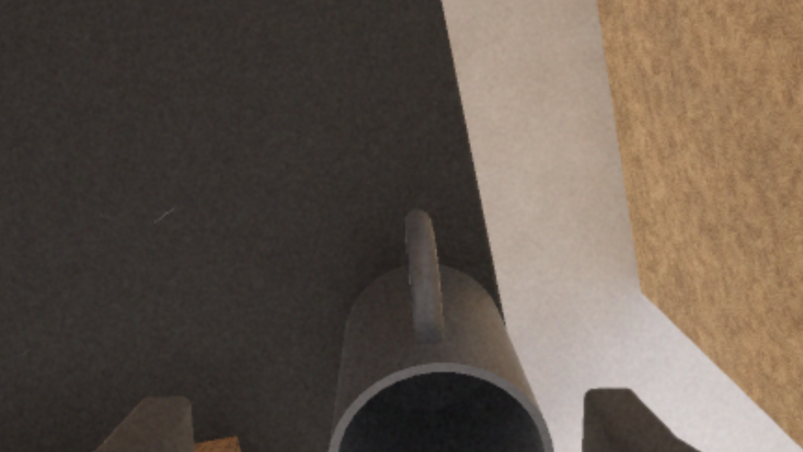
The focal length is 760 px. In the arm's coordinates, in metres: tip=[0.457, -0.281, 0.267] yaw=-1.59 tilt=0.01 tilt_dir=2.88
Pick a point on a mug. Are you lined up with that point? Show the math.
Mug: pixel (434, 402)
Going straight down, the gripper lands at: (386, 200)
Gap right in the picture ≈ 0.020 m
Gap up in the picture ≈ -0.096 m
Picture right, in the arm's axes = (cos(yaw), sin(yaw)) = (cos(-1.59), sin(-1.59)) = (-0.019, -1.000)
Picture up, in the arm's axes = (-sin(yaw), cos(yaw)) = (1.000, -0.019)
Move = gap right × picture right + gap up × picture up = 0.020 × (-0.019, -1.000) + (-0.096) × (1.000, -0.019) = (-0.096, -0.018) m
New position = tip + move = (0.457, -0.281) + (-0.096, -0.018) = (0.361, -0.299) m
Length of the move = √((-0.096)² + (-0.018)²) = 0.098 m
Lined up (within 0.02 m)? 0.098 ≥ 0.02, so no
